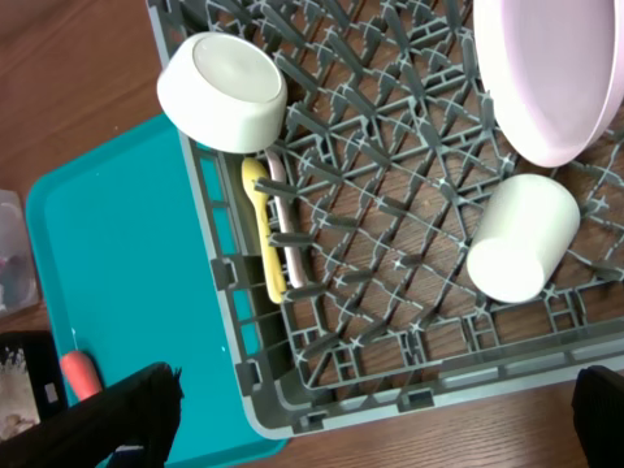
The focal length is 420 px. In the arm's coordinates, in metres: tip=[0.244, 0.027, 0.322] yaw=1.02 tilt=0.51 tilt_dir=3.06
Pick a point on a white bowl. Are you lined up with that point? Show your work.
White bowl: at (221, 89)
Where the gripper would land: (460, 275)
Offset right in the picture ≈ -0.192 m
Offset up in the picture ≈ 0.162 m
Picture right, in the arm's axes = (cos(yaw), sin(yaw)) = (cos(1.02), sin(1.02)) = (0.523, 0.852)
Picture up, in the arm's axes = (-sin(yaw), cos(yaw)) = (-0.852, 0.523)
Move = offset right × picture right + offset up × picture up = -0.192 × (0.523, 0.852) + 0.162 × (-0.852, 0.523) = (-0.238, -0.079) m
Target = tip + move = (0.244, 0.027) + (-0.238, -0.079) = (0.006, -0.052) m
Distance to move = √((-0.238)² + (-0.079)²) = 0.251 m
Lined up (within 0.02 m)? 0.251 ≥ 0.02, so no
